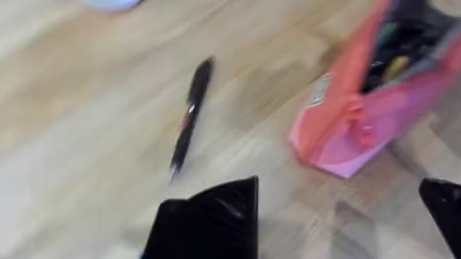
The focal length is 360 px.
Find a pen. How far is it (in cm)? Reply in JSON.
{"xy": [201, 79], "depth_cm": 37.7}
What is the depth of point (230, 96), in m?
0.383
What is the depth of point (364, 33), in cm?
32.5
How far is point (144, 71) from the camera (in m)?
0.381
